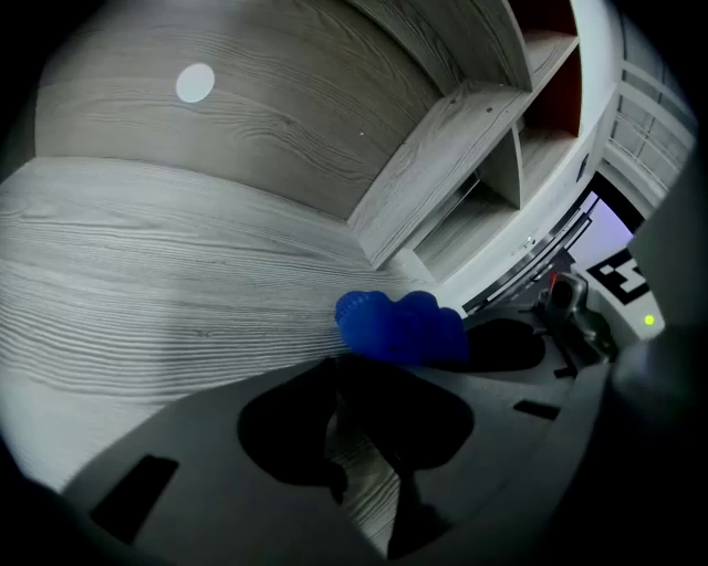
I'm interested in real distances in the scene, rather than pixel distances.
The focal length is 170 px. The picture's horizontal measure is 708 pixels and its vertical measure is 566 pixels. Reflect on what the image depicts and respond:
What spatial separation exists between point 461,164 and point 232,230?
0.261m

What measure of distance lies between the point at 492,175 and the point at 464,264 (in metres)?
0.219

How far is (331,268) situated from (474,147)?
8.90 inches

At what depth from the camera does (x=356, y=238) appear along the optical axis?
28.3 centimetres

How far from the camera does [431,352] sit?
0.096 meters

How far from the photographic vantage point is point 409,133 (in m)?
0.207

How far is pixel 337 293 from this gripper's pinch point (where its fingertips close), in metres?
0.073

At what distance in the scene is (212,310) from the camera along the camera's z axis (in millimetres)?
85

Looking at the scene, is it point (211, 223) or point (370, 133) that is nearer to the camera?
point (211, 223)

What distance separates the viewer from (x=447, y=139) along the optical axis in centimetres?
16.3

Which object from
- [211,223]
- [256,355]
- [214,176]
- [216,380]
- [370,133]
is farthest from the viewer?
[370,133]

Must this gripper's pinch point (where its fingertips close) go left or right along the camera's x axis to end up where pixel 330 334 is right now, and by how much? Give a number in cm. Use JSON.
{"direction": "left", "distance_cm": 2.6}

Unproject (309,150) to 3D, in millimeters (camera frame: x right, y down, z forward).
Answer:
(-62, -186, 195)

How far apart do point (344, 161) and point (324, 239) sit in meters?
0.130

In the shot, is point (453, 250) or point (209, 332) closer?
point (209, 332)

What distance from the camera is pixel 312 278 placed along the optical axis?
15.7 cm

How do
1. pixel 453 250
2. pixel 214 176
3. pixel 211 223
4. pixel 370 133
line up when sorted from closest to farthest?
pixel 211 223 → pixel 214 176 → pixel 370 133 → pixel 453 250

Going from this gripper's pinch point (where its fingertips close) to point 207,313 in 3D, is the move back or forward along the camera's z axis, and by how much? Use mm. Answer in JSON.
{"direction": "back", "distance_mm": 28}

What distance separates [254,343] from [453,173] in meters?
0.258

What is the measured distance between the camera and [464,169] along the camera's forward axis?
0.500 feet

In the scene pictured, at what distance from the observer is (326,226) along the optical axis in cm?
25.0

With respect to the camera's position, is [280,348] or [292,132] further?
[292,132]

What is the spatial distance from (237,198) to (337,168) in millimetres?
152

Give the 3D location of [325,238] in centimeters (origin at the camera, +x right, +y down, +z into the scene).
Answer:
(-3.8, -6.1, 22.4)

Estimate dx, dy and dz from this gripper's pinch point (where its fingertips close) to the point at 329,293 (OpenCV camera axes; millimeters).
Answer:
(-31, -43, 47)

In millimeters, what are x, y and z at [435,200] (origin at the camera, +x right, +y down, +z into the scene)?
(102, -102, 183)

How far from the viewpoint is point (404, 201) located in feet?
0.711
